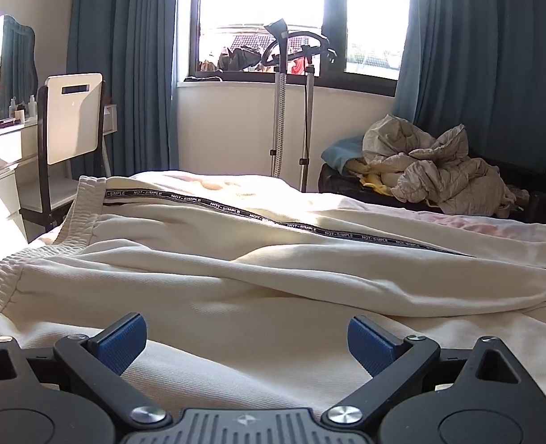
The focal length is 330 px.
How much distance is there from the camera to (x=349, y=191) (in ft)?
4.15

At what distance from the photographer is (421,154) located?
4.133 ft

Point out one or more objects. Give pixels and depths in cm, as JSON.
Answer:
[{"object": "white chair", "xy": [74, 118], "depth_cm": 108.4}, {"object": "garment steamer stand", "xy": [280, 111], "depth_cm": 140.7}]

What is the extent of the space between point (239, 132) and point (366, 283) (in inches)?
60.19

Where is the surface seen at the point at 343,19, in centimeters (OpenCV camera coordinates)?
(41.0, -112.9, 159.5)

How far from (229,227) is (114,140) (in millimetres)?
1642

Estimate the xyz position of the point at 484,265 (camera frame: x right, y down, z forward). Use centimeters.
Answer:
(29.2, 5.5, 39.0)

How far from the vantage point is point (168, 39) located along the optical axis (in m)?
1.49

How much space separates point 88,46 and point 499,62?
2.31 m

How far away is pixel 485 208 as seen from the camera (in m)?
1.17

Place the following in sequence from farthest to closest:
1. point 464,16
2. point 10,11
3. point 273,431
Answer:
point 464,16 > point 10,11 > point 273,431

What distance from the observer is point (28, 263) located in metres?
0.24

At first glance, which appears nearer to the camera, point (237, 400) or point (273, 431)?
point (273, 431)

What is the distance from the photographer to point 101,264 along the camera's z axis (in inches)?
10.86

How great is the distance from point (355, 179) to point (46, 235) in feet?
4.06

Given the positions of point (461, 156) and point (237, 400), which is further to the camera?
point (461, 156)

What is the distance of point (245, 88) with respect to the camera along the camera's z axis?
1.66m

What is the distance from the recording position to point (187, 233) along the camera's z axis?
15.11 inches
